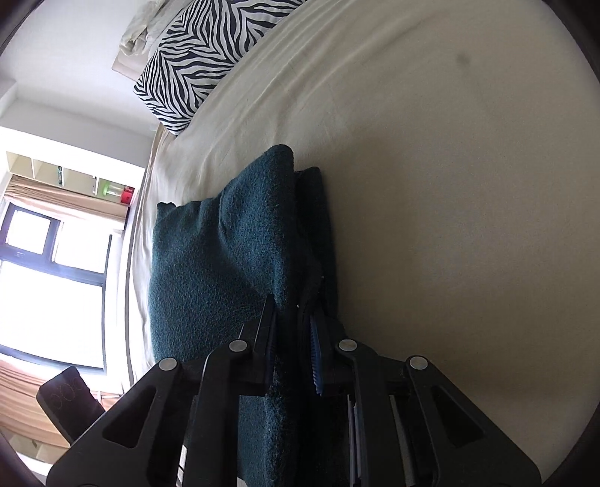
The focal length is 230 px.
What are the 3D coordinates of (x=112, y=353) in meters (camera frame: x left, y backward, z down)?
(1.659, -1.442, 1.044)

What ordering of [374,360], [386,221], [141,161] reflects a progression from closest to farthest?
[374,360], [386,221], [141,161]

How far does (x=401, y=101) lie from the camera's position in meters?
0.123

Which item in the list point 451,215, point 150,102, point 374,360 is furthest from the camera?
point 150,102

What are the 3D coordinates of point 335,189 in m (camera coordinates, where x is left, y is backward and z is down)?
(-0.028, -0.150, -0.034)

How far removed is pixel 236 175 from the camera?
25.1cm

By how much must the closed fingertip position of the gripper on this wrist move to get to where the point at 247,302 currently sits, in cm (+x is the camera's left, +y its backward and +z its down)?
(3.0, -1.2, 0.3)

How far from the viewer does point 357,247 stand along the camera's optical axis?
0.130m

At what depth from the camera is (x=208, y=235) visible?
187 millimetres

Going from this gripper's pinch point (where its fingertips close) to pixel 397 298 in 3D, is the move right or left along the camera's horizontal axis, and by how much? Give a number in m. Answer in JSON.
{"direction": "right", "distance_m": 0.052}

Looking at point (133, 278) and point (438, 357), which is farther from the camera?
point (133, 278)

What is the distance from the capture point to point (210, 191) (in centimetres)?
29.1

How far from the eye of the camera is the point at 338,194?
0.147 meters

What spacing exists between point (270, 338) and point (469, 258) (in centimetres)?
9.6

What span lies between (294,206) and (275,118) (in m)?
0.139

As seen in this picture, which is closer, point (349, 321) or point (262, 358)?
point (262, 358)

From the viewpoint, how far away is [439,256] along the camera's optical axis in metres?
0.096

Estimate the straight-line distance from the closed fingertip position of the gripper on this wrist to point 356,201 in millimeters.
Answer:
71

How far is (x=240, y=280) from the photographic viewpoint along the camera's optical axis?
0.150m

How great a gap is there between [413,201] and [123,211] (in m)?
2.693

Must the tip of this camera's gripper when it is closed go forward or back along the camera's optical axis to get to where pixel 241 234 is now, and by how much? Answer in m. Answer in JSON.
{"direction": "forward", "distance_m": 0.028}

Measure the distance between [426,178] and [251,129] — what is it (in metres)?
0.215

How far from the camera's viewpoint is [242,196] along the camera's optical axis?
0.165 m

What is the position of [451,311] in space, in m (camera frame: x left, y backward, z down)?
(-0.074, -0.086, 0.034)

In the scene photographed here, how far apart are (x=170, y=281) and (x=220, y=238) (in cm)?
7.9

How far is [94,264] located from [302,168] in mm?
2688

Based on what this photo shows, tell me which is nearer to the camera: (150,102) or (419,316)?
(419,316)
